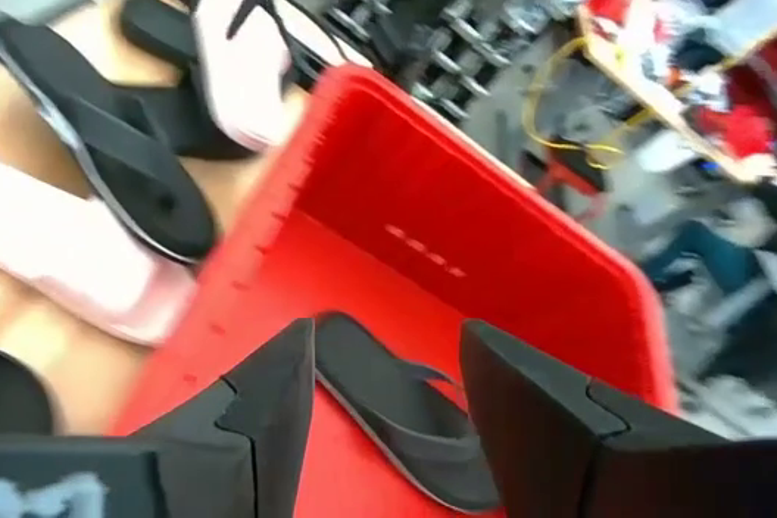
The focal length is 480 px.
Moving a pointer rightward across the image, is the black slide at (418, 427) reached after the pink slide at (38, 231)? yes
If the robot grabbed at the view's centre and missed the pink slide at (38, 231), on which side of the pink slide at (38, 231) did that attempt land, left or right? right
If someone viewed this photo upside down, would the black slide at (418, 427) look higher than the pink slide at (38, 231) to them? yes
